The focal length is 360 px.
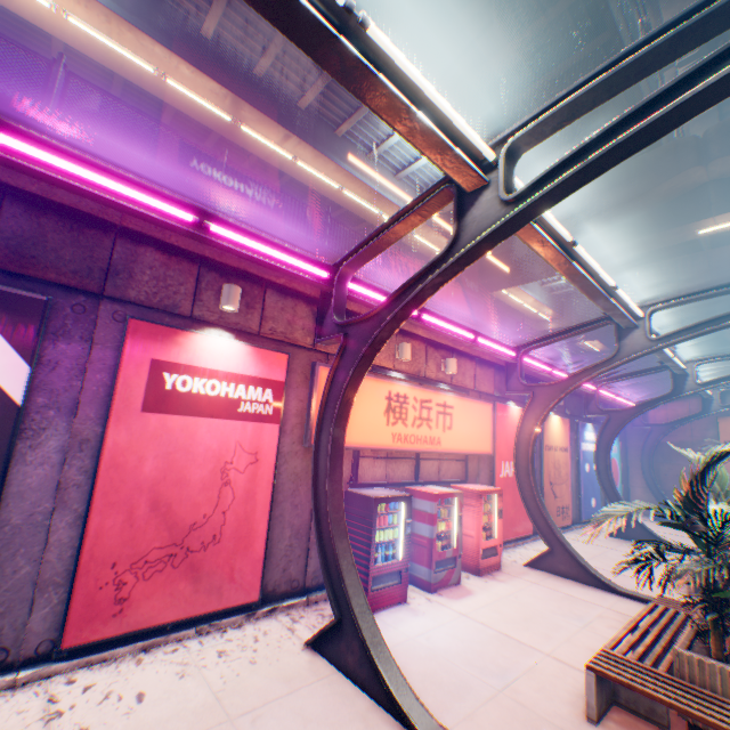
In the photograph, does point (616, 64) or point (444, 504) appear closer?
point (616, 64)

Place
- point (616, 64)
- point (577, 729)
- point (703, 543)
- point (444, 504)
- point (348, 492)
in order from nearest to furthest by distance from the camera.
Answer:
point (616, 64) < point (577, 729) < point (703, 543) < point (348, 492) < point (444, 504)

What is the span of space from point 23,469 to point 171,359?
2164 mm

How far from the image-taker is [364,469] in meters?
8.20

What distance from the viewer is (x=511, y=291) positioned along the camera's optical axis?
1006 inches

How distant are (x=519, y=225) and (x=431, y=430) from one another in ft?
20.1

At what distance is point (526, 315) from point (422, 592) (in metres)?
26.8

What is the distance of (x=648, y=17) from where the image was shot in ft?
73.0

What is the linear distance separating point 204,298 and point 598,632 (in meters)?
9.14

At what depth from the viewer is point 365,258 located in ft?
21.0

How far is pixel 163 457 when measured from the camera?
544 centimetres

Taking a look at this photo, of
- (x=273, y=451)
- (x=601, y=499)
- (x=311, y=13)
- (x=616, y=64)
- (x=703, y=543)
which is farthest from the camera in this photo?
(x=601, y=499)

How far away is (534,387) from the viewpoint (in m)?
10.8

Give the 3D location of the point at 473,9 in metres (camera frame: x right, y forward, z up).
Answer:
(3.08, 10.30, 10.03)

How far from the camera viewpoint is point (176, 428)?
18.3 ft

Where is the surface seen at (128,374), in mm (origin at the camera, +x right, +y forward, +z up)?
(-3397, 5238, -139)

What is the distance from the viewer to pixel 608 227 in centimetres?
1628

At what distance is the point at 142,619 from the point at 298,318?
5320mm

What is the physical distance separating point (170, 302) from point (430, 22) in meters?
11.1

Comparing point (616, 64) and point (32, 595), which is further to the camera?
point (32, 595)

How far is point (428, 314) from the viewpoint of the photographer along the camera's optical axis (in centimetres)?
867

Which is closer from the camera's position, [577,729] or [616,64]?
[616,64]

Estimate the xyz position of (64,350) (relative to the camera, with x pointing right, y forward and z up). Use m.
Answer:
(-4.03, 4.89, 0.19)
